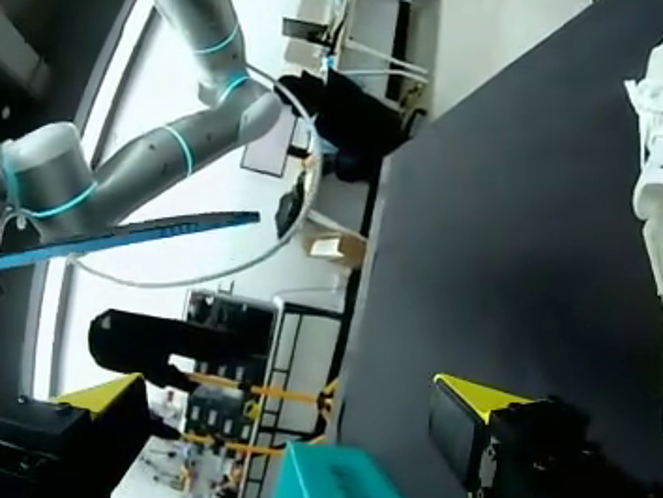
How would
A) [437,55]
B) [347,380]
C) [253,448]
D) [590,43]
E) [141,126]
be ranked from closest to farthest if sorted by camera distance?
[590,43], [347,380], [253,448], [437,55], [141,126]

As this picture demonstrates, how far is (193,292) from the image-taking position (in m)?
2.778

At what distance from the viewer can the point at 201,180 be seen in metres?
3.074

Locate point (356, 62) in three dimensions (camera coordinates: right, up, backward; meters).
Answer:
(0.252, 1.638, -3.224)

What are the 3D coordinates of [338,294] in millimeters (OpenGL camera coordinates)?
(58, -392, -3370)

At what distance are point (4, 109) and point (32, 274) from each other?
1.369m

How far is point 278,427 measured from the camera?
3248mm

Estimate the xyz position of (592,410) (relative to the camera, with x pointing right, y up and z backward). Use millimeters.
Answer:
(235, -144, -274)

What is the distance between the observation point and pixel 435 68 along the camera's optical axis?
2737mm

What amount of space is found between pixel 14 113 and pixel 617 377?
3.647 m

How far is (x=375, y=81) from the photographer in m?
3.374

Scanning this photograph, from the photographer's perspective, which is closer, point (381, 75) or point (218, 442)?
point (218, 442)

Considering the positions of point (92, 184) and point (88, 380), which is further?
point (88, 380)

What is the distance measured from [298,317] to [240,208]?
1031 millimetres

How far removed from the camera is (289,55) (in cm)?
325.8

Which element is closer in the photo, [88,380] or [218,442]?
[218,442]

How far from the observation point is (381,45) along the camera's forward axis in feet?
11.618

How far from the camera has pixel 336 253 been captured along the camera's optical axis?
2.688 m

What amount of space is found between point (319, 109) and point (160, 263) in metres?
1.821

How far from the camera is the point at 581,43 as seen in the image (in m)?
0.356

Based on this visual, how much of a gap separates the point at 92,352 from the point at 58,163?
6.309 feet

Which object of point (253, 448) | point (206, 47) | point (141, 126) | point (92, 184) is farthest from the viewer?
point (141, 126)

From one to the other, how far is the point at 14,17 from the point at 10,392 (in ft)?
10.000
